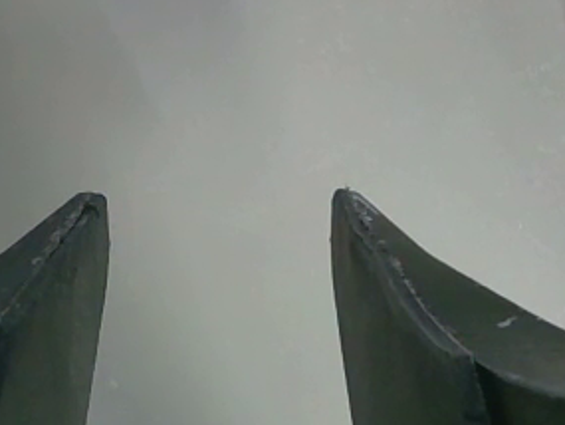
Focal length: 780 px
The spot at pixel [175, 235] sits 223 mm from the camera.
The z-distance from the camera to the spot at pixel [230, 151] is 213 mm.
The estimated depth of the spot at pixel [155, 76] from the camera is 198 mm.
